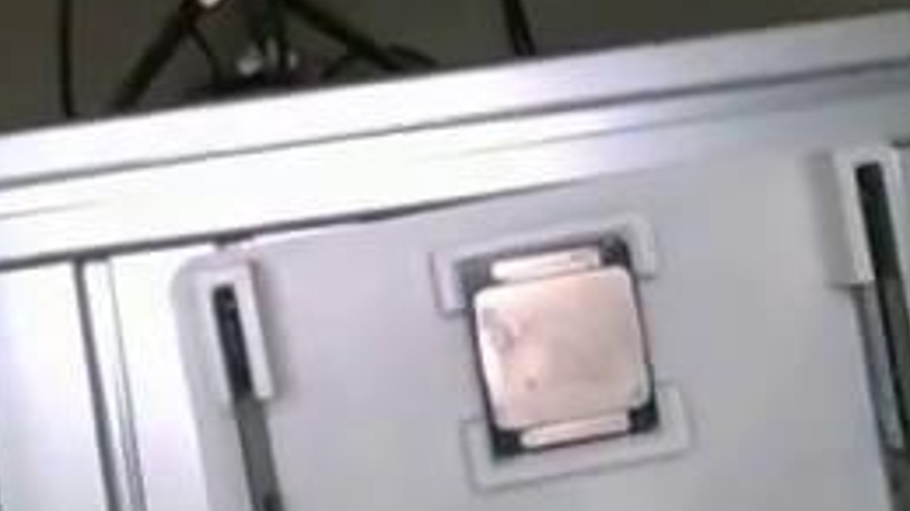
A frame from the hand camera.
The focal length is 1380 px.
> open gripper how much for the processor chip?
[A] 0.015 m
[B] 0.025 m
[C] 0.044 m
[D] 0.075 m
[C]
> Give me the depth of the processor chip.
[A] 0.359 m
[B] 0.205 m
[A]
